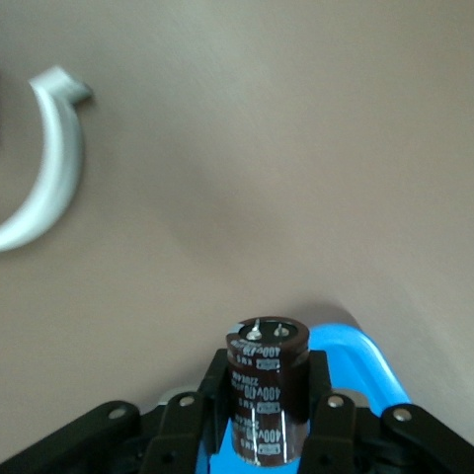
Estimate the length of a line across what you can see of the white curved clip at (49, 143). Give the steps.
True size ≈ 13.4 cm
Endpoints: (13, 248), (72, 78)
Size in pixels = √((72 - 13)² + (248 - 78)²) = 180 px
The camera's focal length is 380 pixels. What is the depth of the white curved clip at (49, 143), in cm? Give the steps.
Distance = focal length · true size / size in pixels = 380 · 13.4 / 180 = 28.3 cm
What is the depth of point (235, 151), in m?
0.292
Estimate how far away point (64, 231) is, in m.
0.298
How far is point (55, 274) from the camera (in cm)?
30.0
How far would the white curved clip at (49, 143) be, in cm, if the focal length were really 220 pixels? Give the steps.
Distance = focal length · true size / size in pixels = 220 · 13.4 / 180 = 16.4 cm
